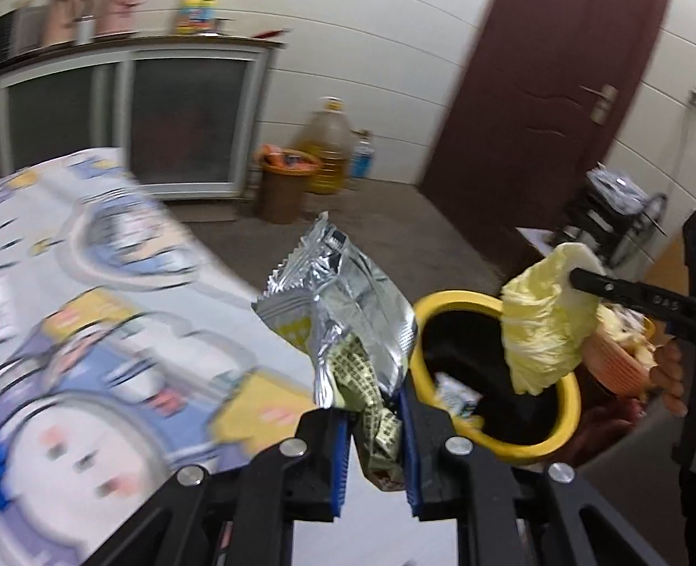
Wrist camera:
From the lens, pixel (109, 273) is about 27.0 cm away.
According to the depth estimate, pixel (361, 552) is 15.2 cm from the camera.
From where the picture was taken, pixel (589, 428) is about 72.8 cm away.
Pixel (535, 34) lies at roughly 113.8 cm from the camera.
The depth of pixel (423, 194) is 213.5 cm.
